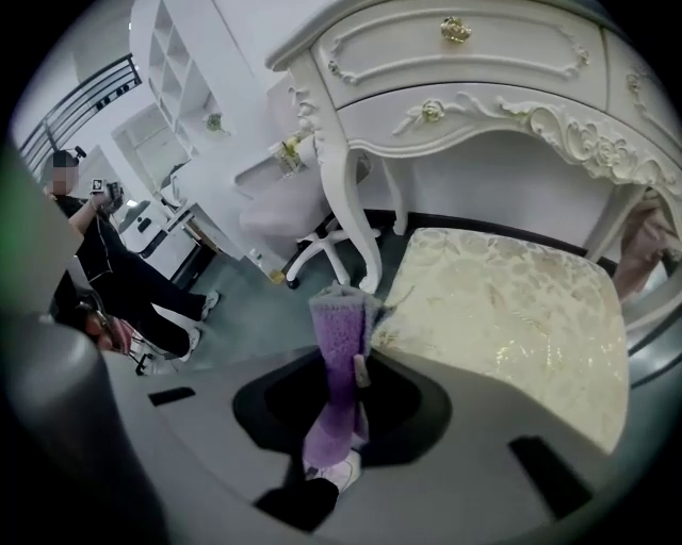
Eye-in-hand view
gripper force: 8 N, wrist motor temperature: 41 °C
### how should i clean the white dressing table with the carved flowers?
wipe it gently with a soft cloth so you don't chip or scratch the raised carvings.

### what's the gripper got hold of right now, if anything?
it looks like it's holding a fuzzy purple piece of fabric.

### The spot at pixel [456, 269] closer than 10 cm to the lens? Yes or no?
no

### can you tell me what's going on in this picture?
a gripper with a purple fabric item is in front of an ornate white table and a cream patterned seat, while someone in dark clothes stands off to the left holding a device.

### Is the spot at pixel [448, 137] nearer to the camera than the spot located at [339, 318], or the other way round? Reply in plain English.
The spot located at [339, 318] is closer to the camera.

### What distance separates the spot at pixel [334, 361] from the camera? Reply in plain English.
8.7 cm, roughly.

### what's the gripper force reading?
8 N

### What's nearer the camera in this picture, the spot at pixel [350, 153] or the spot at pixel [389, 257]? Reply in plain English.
The spot at pixel [350, 153] is closer to the camera.

